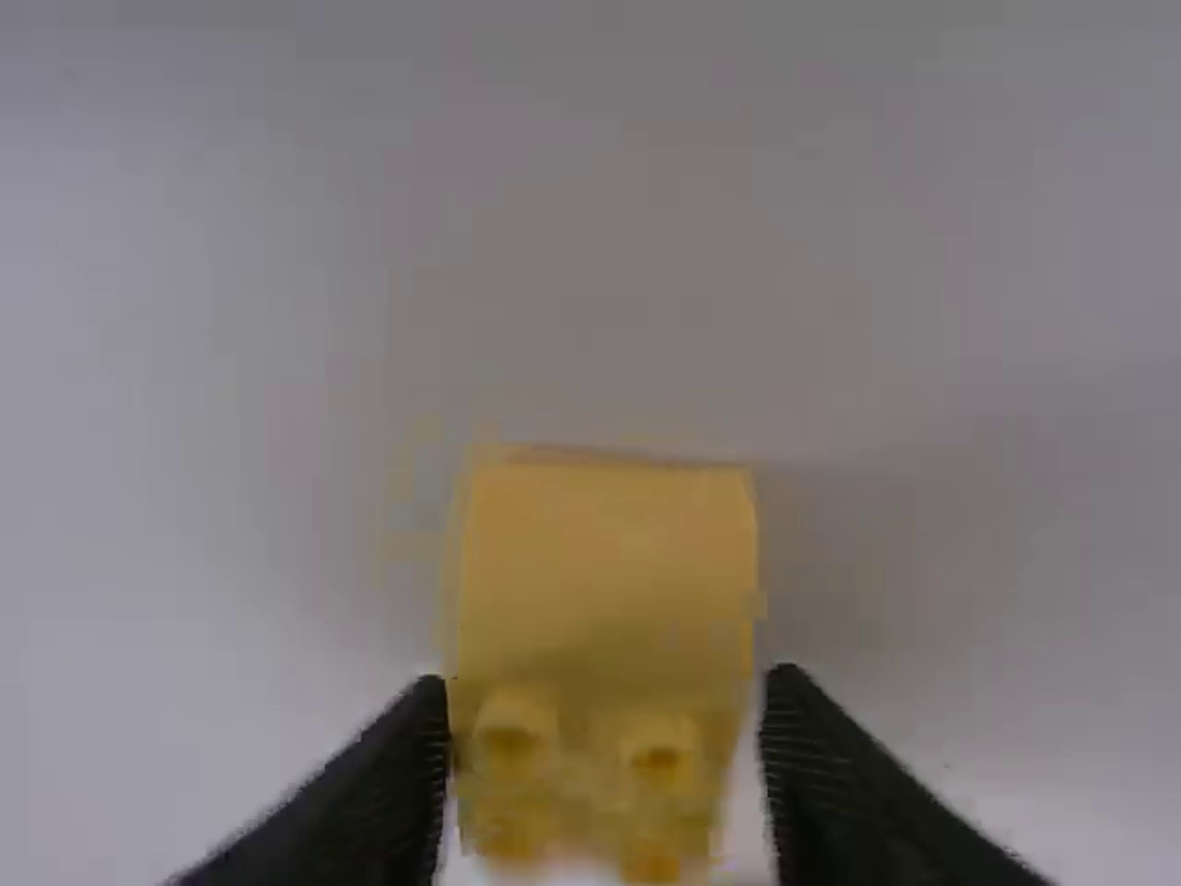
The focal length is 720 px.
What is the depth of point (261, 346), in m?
0.083
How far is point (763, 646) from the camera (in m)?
0.100
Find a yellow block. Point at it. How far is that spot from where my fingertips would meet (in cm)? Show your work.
Where the fingertips would meet: pixel (610, 711), depth ≈ 9.5 cm
Yellow block: pixel (608, 573), depth ≈ 7.7 cm
Ahead = object depth - fingertip depth = 7.7 - 9.5 = -1.8 cm
Right of the fingertips ≈ 0.0 cm
Down from the fingertips ≈ -2.1 cm
Straight-line distance = sqrt(ahead^2 + right^2 + down^2) = sqrt((-1.8)^2 + 0.0^2 + (-2.1)^2) = 2.8 cm
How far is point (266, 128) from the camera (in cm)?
7.1
